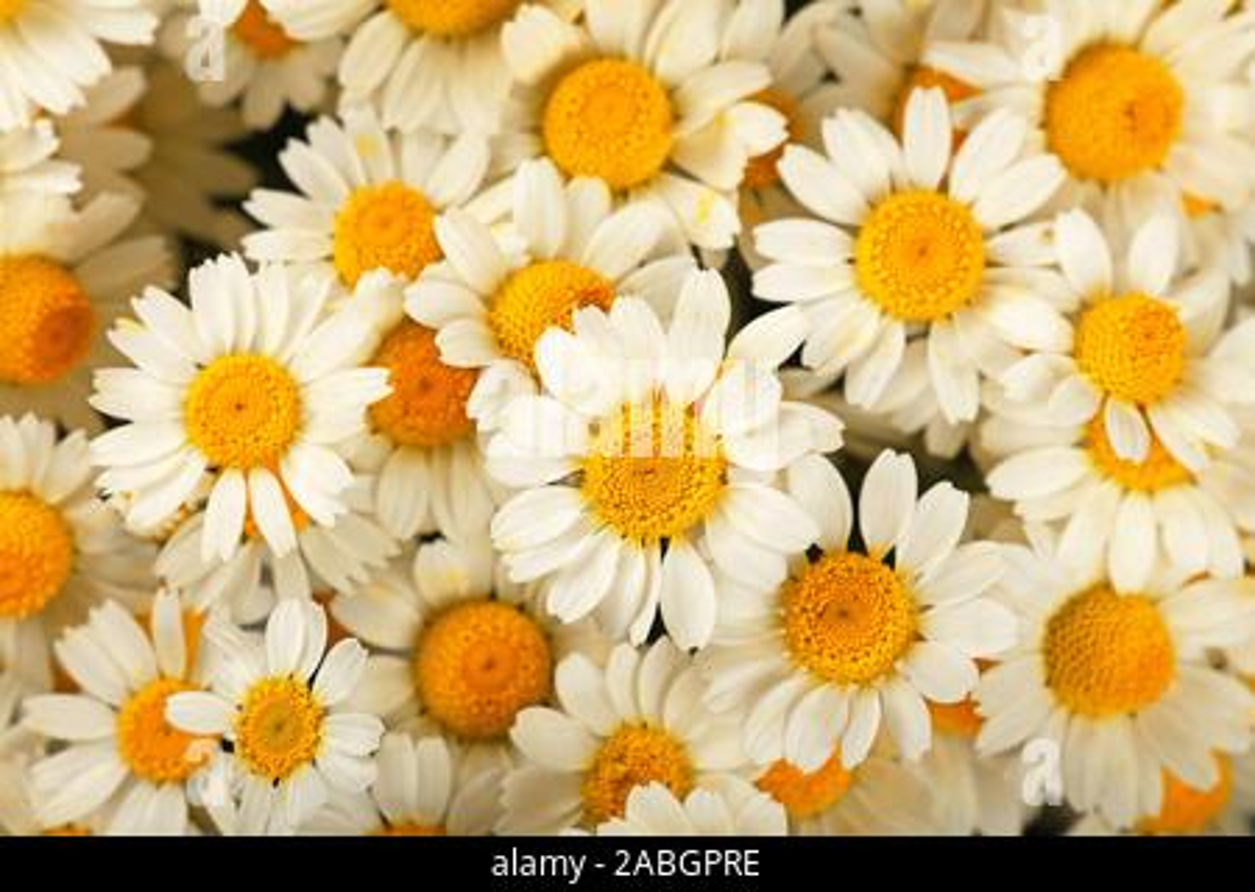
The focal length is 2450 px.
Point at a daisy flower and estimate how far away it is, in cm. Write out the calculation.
Location: (653, 464)
Endpoints: (564, 620), (726, 288)
Size in pixels = sqrt((726 - 564)^2 + (620 - 288)^2) = 369 px
Actual size ≈ 2.5 cm
Depth = focal length * actual size / size in pixels = 2450 * 2.5 / 369 = 16.6 cm
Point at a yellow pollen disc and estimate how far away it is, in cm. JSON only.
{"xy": [653, 472], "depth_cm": 16.7}
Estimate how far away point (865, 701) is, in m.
0.170
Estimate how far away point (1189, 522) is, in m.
0.177
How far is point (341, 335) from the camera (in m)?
0.172
